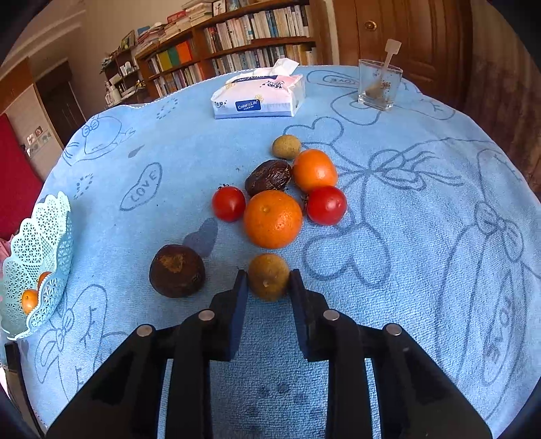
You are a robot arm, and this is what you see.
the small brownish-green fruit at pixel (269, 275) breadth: 23 mm.
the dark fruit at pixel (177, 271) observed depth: 123 mm.
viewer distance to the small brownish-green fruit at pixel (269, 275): 113 mm.
